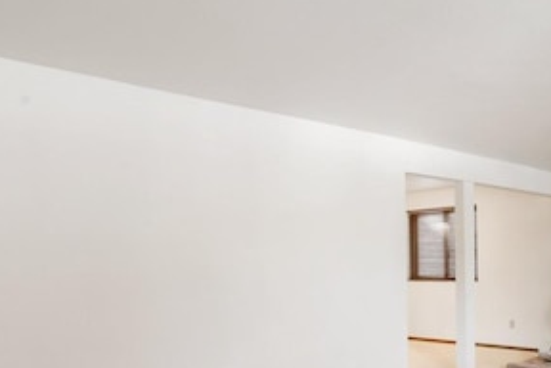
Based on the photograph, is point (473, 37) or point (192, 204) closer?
point (473, 37)

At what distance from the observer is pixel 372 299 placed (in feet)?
15.6

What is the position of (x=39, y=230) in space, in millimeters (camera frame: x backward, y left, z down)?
(-3441, 1223, 273)

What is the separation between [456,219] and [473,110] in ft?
5.70

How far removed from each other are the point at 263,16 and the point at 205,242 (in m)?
1.68

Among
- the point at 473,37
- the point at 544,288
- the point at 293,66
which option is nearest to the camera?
the point at 473,37

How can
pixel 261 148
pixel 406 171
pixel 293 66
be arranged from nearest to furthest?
pixel 293 66 < pixel 261 148 < pixel 406 171

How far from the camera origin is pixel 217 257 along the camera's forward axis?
401 centimetres

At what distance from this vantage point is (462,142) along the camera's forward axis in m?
5.19

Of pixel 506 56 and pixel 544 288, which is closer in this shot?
pixel 506 56

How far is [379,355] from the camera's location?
4.75 m

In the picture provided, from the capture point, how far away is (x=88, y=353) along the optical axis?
3468 millimetres

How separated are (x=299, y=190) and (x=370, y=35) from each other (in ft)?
5.71

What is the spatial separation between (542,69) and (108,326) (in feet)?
9.38

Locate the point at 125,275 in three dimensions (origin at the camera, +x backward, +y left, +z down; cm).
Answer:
(-365, 85, 55)

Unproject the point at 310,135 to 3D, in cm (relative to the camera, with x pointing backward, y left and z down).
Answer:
(-459, -28, -35)

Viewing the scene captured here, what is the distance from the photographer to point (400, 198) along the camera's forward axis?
16.5 feet

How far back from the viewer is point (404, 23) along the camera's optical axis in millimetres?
2750

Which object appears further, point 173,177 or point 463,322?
point 463,322

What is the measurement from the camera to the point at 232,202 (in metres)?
4.12

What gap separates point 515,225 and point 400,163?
10.4ft

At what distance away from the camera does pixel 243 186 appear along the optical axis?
4.19m

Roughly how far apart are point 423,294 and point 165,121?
5.69 meters
